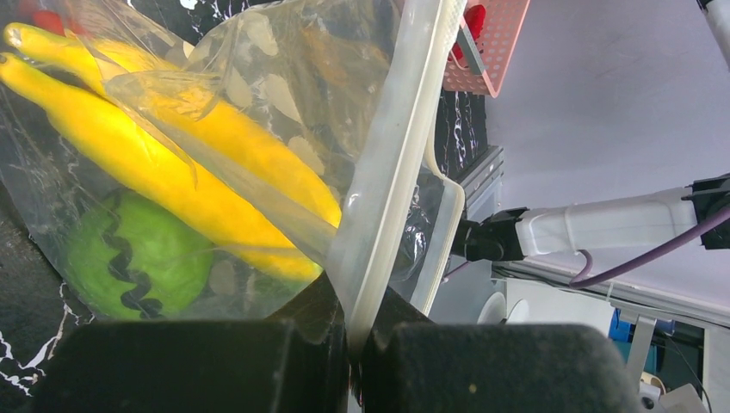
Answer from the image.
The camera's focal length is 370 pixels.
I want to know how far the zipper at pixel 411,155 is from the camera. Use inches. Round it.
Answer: 3 inches.
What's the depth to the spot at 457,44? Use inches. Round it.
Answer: 18 inches.
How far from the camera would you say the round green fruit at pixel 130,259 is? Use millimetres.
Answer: 213 millimetres.
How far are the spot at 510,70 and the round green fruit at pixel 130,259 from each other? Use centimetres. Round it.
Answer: 71 centimetres.
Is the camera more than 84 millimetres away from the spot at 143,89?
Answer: Yes.
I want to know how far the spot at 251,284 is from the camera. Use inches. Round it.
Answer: 8 inches.
